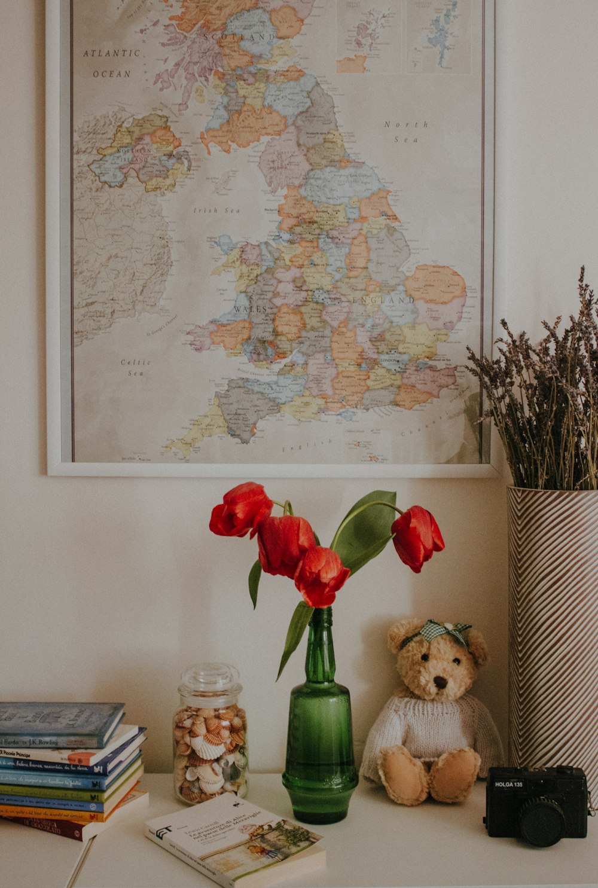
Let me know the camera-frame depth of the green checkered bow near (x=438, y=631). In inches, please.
Looks like 50.8 inches.
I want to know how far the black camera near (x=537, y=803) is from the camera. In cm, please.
Close to 111.8 centimeters.
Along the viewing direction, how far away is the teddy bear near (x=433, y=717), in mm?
Around 1285 millimeters.
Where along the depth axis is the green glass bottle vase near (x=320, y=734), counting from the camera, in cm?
Looks like 119.3 centimeters.
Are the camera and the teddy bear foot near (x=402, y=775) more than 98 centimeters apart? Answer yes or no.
yes
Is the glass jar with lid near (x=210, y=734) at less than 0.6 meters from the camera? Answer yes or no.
no
